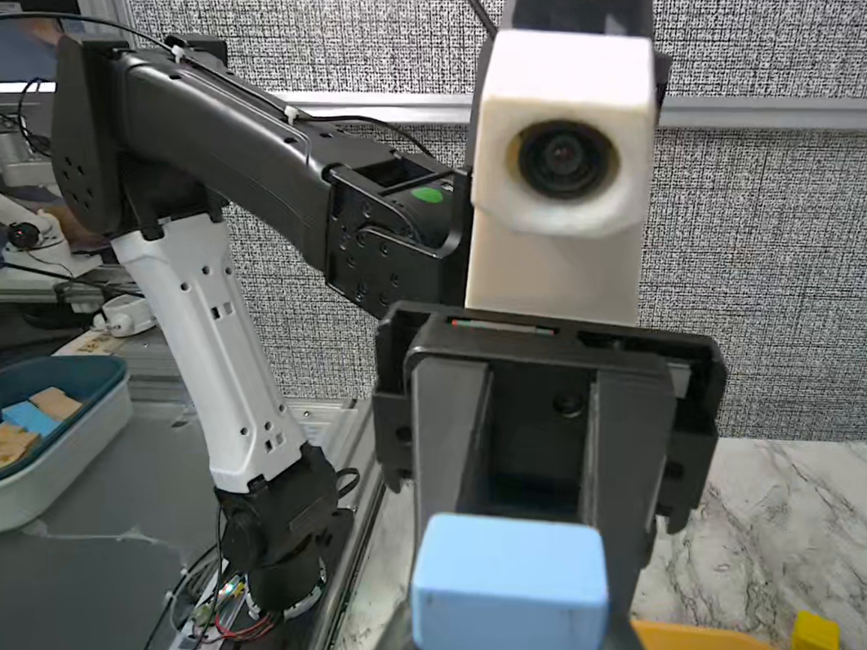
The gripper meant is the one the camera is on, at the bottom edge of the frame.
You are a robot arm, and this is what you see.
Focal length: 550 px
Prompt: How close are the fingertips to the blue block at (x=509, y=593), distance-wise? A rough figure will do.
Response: 2 centimeters from the fingertips.

